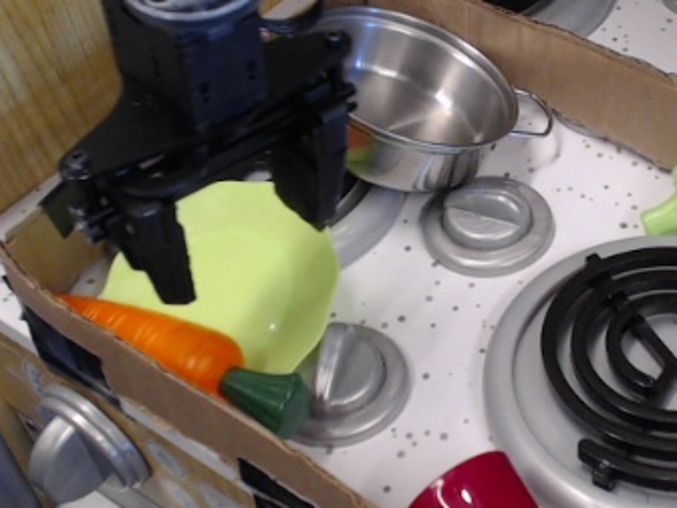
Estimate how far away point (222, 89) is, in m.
0.360
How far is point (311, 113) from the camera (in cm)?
39.9
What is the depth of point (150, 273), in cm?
38.1
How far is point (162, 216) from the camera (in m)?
0.368
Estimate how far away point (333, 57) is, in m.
0.391
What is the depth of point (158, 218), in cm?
36.7
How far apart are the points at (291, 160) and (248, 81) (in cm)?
5.8
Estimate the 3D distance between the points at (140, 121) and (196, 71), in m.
0.030
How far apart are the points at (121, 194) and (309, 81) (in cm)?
7.2
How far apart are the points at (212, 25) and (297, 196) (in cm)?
10.7
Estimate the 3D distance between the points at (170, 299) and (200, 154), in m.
0.048
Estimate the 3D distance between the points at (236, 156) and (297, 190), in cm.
4.2
